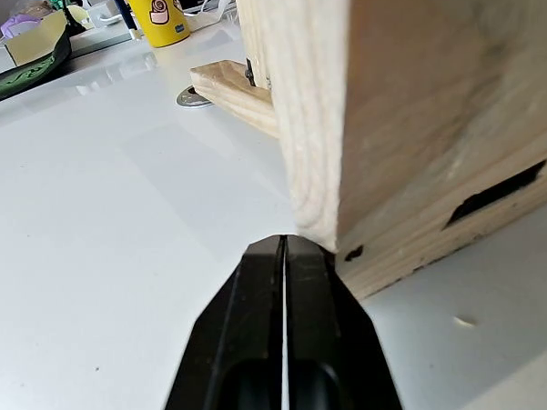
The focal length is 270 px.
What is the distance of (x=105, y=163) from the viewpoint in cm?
20.8

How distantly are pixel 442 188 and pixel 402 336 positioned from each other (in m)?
0.048

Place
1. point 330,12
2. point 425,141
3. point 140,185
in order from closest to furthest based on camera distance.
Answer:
point 330,12
point 425,141
point 140,185

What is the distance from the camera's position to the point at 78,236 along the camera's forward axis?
153 mm

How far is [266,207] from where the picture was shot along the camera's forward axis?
0.142 m

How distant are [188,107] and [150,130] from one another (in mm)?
40

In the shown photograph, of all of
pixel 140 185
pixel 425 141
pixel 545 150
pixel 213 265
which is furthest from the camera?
pixel 140 185

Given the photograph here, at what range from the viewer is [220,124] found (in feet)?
0.713

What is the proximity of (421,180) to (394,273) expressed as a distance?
41mm

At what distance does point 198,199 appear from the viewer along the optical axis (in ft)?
0.511

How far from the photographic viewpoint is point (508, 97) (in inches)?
2.77

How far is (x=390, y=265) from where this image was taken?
0.316 ft

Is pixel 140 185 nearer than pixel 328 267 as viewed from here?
No

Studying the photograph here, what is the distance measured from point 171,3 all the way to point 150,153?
0.356 m

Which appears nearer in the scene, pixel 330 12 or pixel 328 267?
pixel 330 12

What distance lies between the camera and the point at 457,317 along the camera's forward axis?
8.6cm

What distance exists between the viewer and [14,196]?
202mm

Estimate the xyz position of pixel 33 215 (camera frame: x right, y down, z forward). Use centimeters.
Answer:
(-15.2, 0.7, 17.9)

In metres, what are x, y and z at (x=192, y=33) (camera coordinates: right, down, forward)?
(-0.128, -0.272, 0.465)

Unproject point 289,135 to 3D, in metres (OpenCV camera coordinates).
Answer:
(0.004, -0.017, 0.070)

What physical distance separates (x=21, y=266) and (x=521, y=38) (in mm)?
218

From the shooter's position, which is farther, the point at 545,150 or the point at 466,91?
the point at 545,150
